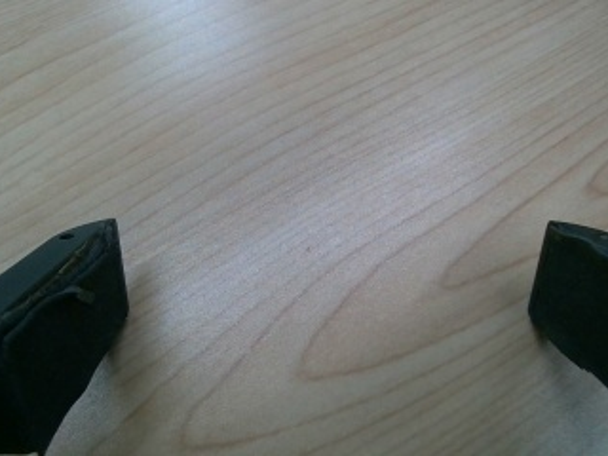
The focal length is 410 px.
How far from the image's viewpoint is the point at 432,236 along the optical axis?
0.343 feet

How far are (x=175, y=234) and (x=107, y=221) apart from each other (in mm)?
25

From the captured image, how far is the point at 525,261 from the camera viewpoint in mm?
103

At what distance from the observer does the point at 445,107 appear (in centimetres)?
12.2

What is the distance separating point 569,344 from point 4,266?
125mm

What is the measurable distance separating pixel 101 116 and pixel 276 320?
0.078 m

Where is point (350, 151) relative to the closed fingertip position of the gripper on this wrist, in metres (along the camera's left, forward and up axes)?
(-0.008, 0.002, 0.023)

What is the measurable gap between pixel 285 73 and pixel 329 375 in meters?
0.087

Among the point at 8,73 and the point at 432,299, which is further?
the point at 8,73

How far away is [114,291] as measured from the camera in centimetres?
7.8

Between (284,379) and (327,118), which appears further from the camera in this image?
(327,118)

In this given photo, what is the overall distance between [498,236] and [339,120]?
0.172ft

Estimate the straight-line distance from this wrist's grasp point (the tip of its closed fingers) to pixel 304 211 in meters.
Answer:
0.010

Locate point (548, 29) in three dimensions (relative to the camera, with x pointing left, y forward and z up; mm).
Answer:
(-79, 136, 64)

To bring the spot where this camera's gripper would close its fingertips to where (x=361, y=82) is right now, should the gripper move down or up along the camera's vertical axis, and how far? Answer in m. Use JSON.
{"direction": "up", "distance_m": 0.046}

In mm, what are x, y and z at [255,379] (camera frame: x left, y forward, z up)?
(11, 89, -33)

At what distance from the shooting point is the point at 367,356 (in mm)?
92

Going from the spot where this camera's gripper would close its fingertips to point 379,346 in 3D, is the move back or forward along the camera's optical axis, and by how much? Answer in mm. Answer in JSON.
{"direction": "back", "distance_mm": 19}

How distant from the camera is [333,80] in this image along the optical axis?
0.409ft

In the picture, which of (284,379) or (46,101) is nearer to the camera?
(284,379)

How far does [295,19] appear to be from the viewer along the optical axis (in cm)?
13.5

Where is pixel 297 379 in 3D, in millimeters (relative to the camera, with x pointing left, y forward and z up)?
(2, 90, -33)

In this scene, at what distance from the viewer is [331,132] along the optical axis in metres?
0.117

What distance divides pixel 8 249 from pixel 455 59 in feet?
0.449

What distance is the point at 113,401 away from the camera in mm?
86
